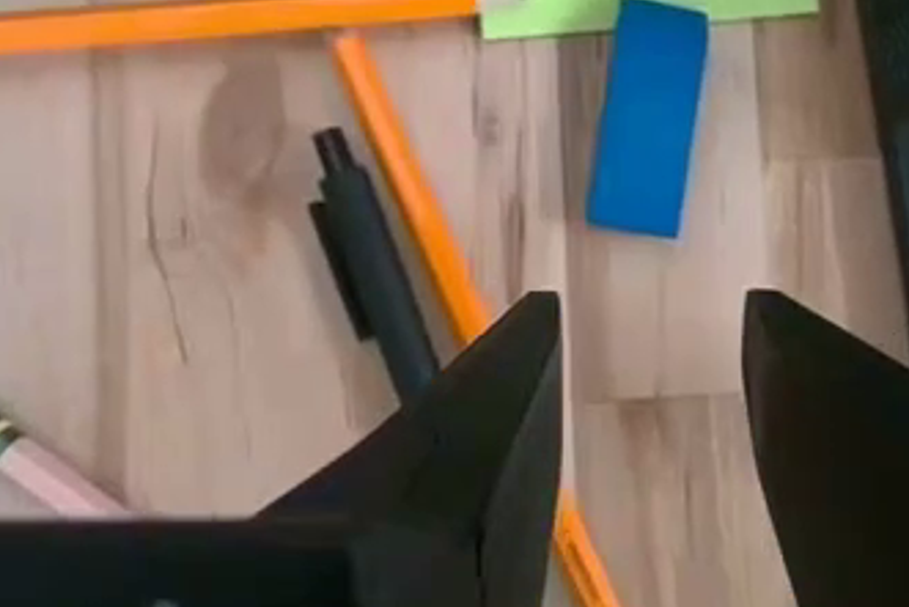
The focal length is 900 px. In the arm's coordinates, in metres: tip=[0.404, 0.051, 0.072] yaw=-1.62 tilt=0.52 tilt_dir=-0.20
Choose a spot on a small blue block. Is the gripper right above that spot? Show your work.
Small blue block: at (643, 113)
Where the gripper would land: (598, 321)
Gap right in the image ≈ 0.009 m
Gap up in the image ≈ 0.042 m
Image right, in the arm's axes = (cos(yaw), sin(yaw)) = (cos(-1.62), sin(-1.62)) = (-0.049, -0.999)
Image up, in the arm's axes = (-sin(yaw), cos(yaw)) = (0.999, -0.049)
Move = gap right × image right + gap up × image up = 0.009 × (-0.049, -0.999) + 0.042 × (0.999, -0.049) = (0.042, -0.011) m
Goal = tip + move = (0.404, 0.051) + (0.042, -0.011) = (0.446, 0.040) m
Distance to move = √(0.042² + (-0.011)²) = 0.043 m
Lined up (within 0.02 m)? 0.043 ≥ 0.02, so no
